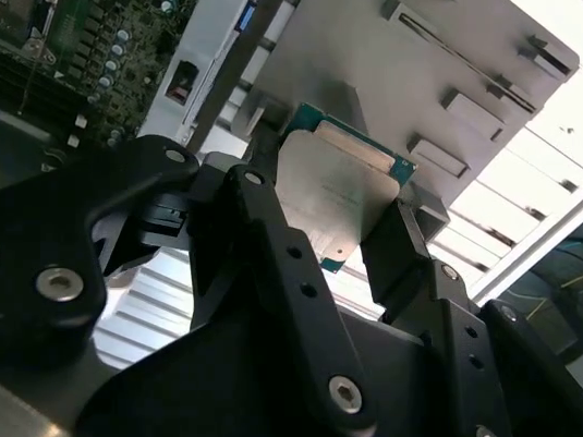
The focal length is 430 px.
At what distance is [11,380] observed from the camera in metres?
0.055

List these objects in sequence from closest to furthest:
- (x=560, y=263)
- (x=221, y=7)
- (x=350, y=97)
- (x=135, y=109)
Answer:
(x=221, y=7) < (x=350, y=97) < (x=135, y=109) < (x=560, y=263)

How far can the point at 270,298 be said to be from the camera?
7.6cm

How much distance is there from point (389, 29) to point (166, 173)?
288 mm

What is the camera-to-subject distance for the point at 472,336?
0.094 m

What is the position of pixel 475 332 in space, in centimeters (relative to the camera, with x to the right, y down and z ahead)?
(4.0, 2.5, 9.3)

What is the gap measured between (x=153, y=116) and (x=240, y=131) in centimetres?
18.2

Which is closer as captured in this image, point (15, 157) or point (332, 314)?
point (332, 314)

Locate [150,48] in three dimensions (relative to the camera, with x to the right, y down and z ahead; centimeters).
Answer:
(-10.9, -13.2, 33.1)

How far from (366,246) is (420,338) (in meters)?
0.057

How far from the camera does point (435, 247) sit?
1.479ft

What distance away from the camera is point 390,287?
130 millimetres

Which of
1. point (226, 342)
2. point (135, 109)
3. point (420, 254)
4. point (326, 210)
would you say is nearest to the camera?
point (226, 342)

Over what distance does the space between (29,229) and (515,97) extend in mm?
353

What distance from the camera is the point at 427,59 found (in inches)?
13.37

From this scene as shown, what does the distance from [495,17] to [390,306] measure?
29.6cm

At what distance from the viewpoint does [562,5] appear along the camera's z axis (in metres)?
0.321

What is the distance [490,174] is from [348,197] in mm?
310

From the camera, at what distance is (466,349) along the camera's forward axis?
0.282 ft

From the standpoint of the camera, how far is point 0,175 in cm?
31.4

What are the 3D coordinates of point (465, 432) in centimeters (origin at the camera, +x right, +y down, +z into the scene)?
(2.7, 3.3, 6.7)

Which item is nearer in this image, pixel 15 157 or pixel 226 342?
pixel 226 342

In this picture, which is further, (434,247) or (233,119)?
(434,247)
